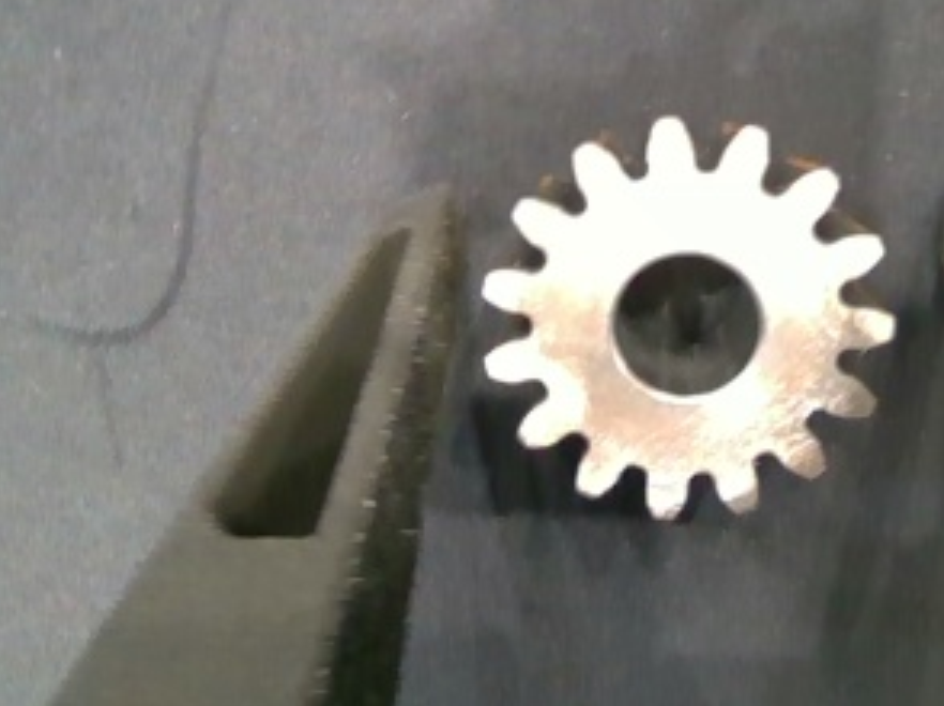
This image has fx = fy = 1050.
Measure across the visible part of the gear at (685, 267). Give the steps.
Actual span ≈ 3.6 cm
Edges: (679, 122), (694, 472)
Apparent span = √((694 - 679)² + (472 - 122)²) = 350 px
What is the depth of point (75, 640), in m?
0.142
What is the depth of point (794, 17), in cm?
12.5
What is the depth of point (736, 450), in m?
0.107
